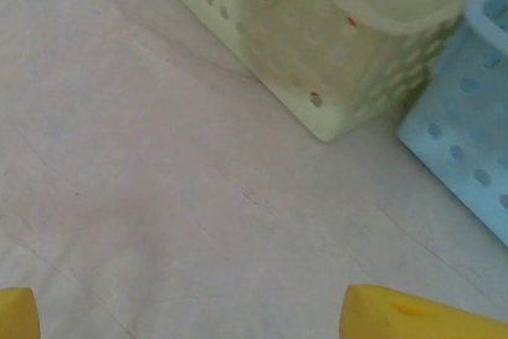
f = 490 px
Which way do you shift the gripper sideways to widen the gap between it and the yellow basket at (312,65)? left
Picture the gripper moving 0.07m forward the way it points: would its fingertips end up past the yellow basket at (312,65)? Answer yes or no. no
